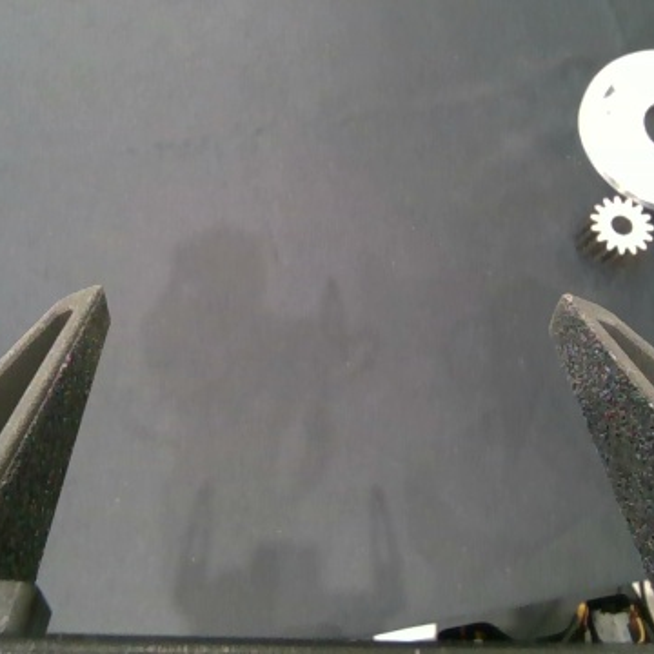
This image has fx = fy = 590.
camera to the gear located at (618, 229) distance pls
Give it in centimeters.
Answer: Its depth is about 40.0 centimeters.
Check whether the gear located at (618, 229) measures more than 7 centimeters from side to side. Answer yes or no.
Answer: no
